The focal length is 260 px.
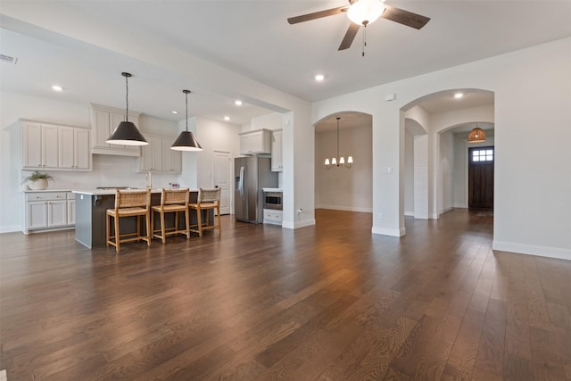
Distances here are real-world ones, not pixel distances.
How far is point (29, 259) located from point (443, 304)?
195 inches

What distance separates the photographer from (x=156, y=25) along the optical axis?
10.1 feet

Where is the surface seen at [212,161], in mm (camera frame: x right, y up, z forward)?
(-2223, 873, 7918)

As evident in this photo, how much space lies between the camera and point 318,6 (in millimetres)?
2779

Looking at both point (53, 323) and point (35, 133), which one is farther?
point (35, 133)

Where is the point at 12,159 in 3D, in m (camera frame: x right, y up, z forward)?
(-5.85, 0.67, 5.54)

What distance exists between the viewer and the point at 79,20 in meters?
2.81

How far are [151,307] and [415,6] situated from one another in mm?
3922

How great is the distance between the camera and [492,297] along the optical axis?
2.30 m

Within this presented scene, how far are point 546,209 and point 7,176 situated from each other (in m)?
9.66

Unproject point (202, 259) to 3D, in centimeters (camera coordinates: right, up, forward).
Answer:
(-112, -93, 352)

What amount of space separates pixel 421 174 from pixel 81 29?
299 inches

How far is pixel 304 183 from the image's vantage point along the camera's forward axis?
610cm

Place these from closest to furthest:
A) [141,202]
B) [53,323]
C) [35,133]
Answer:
1. [53,323]
2. [141,202]
3. [35,133]

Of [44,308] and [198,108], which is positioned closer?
[44,308]

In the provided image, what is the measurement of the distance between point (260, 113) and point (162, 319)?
6.18m

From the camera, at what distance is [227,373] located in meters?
1.41

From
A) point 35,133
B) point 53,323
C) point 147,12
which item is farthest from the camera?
point 35,133

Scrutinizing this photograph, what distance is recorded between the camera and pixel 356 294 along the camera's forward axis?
7.79ft

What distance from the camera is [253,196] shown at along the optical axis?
6.76m

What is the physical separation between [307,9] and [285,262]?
9.73ft

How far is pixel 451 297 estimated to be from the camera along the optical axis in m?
2.31
